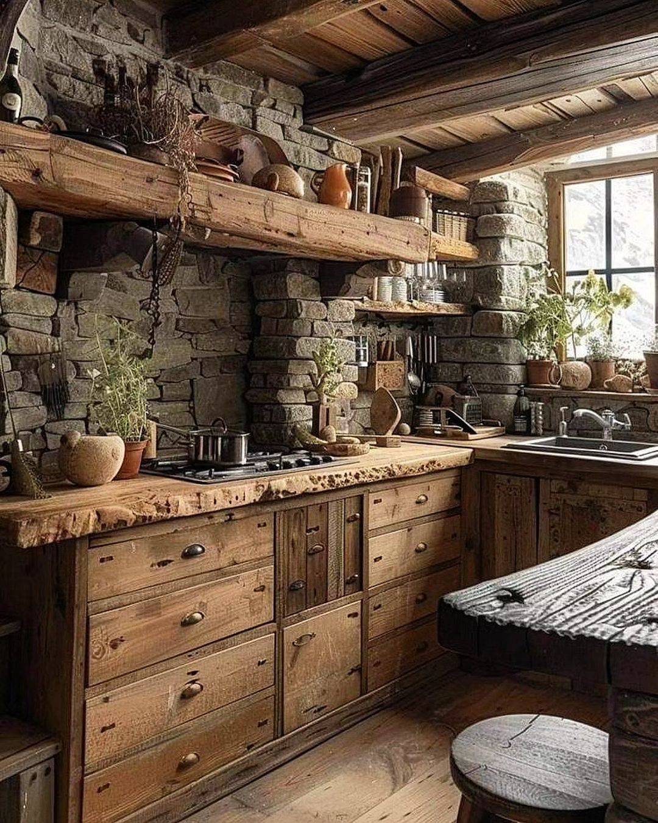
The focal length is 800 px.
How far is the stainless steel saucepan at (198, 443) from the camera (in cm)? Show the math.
Endpoints: (150, 419), (246, 463)
Physical size: about 39.0 cm
Apparent size = sqrt((246 - 150)^2 + (463 - 419)^2) = 106 px
Distance from the camera = focal length * physical size / apparent size = 800 * 39.0 / 106 = 294.3 cm
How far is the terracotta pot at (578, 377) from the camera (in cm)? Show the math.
Endpoints: (560, 375), (592, 375)
Physical size: about 17.4 cm
Apparent size = 592 - 560 = 32 px
Distance from the camera = focal length * physical size / apparent size = 800 * 17.4 / 32 = 435.0 cm
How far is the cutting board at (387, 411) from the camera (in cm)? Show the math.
Endpoints: (384, 387), (384, 436)
Physical size: about 23.6 cm
Apparent size = 436 - 387 = 49 px
Distance from the camera = focal length * physical size / apparent size = 800 * 23.6 / 49 = 385.3 cm
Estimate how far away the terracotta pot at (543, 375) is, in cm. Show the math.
Endpoints: (525, 374), (561, 374)
Physical size: about 19.9 cm
Apparent size = 561 - 525 = 36 px
Distance from the camera = focal length * physical size / apparent size = 800 * 19.9 / 36 = 442.2 cm
